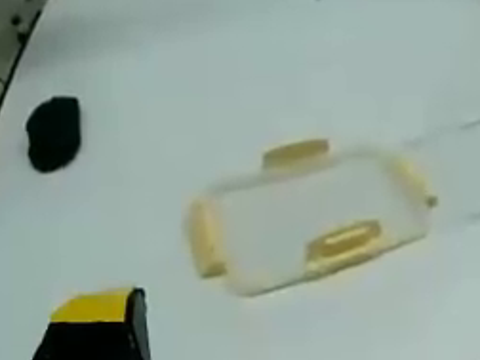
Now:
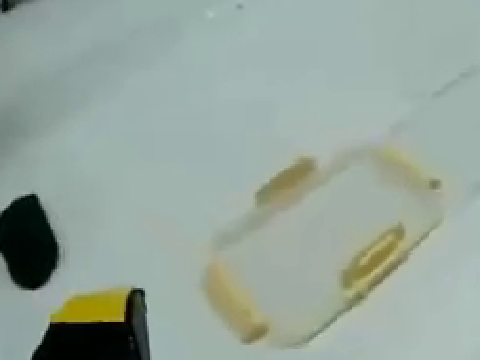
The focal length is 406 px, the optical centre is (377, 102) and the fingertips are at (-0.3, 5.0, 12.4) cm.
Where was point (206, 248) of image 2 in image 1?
[202, 190]
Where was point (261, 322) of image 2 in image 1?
[220, 262]
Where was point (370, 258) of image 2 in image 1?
[339, 241]
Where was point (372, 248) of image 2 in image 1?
[344, 233]
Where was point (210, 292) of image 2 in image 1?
[190, 224]
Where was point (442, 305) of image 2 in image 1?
[394, 309]
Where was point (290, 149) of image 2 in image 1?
[309, 129]
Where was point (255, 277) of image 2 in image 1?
[233, 225]
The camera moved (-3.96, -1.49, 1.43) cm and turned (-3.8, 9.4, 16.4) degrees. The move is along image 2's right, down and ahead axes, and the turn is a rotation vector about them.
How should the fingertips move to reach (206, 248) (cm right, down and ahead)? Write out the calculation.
Match in image 1: (202, 190)
Lens distortion: too large to triangulate
Estimated depth ≈ 28.4 cm
Right of the camera ≈ -13.5 cm
Down from the camera ≈ 11.5 cm
Offset = (right, down, depth) - fingertips = (-13.5, 11.5, 28.4) - (-0.3, 5.0, 12.4) = (-13.2, 6.5, 16.0) cm
Would closing now pinch that exact spot? no
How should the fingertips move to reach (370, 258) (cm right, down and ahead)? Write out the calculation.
Match in image 1: (339, 241)
Lens distortion: small
With the camera's turn undone = (339, 241) rotated by (3.8, -9.4, -16.4) degrees = (310, 229)
Disparity in x = 310 - 370 = -60 px
Pixels from centre = 310 - 377 = -67 px
Depth = (focal length × move right - pixels from centre × move ahead) / disparity = (406 × (-3.96) - (-67) × 1.43) / (-60) = (-1607.76 - (-95.81)) / (-60) = -1511.95 / (-60) = 25.2 cm
Right of the camera ≈ -0.5 cm
Down from the camera ≈ 10.2 cm
Offset = (right, down, depth) - fingertips = (-0.5, 10.2, 25.2) - (-0.3, 5.0, 12.4) = (-0.2, 5.2, 12.8) cm
Would closing now pinch that exact spot? no
